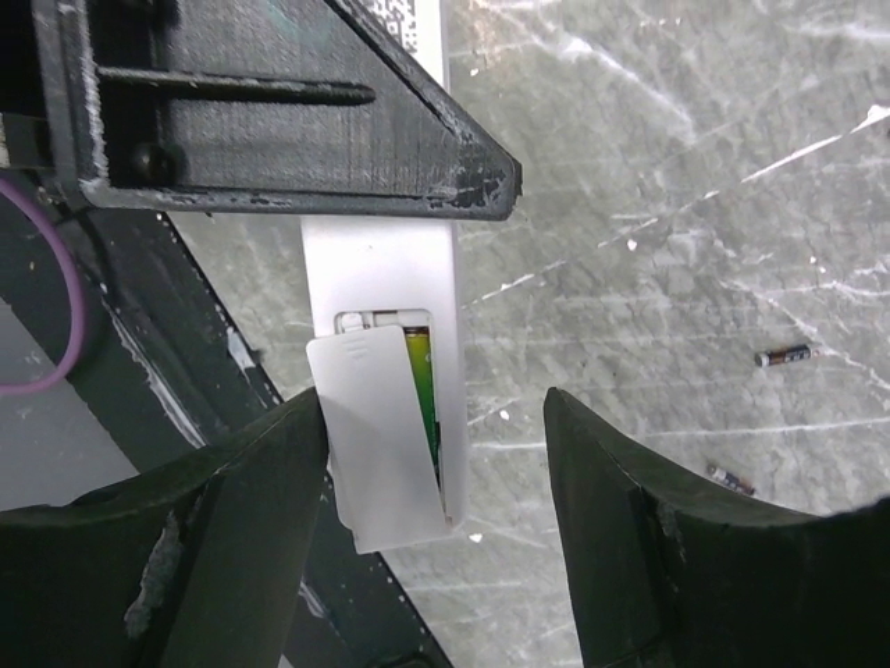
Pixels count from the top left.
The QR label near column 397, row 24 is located 9 cm from the end effector's fingertips.
